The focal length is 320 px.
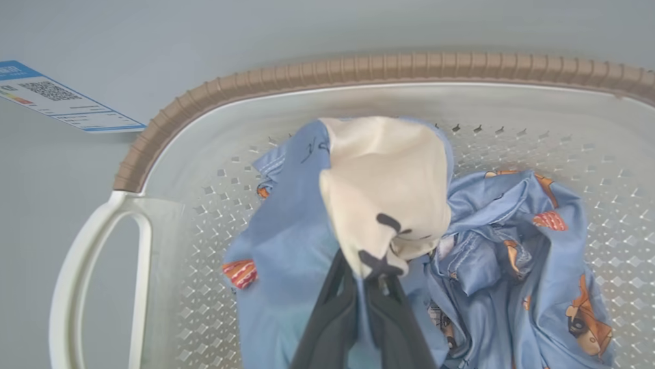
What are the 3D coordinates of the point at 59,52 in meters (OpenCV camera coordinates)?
(-0.138, -0.068, 0.178)

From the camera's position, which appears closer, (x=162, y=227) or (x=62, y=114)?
(x=162, y=227)

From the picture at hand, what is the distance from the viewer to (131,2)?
0.15 meters

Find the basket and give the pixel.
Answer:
(436,68)

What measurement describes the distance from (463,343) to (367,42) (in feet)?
0.63

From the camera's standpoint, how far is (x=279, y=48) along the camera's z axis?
18.0 centimetres

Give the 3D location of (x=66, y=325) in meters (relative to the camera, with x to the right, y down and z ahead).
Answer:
(-0.103, 0.056, 0.126)

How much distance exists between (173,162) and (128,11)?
70 mm

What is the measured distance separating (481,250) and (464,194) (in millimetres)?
41

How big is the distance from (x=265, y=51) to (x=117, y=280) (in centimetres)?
20.5

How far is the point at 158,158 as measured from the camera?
0.16 metres

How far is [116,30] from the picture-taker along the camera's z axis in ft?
0.55

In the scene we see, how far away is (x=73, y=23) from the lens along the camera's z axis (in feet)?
0.52

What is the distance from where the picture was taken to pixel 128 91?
222 millimetres

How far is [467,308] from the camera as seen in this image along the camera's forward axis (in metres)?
0.20

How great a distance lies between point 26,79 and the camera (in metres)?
0.21

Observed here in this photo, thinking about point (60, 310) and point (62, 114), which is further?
point (62, 114)

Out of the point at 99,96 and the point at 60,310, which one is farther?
the point at 99,96
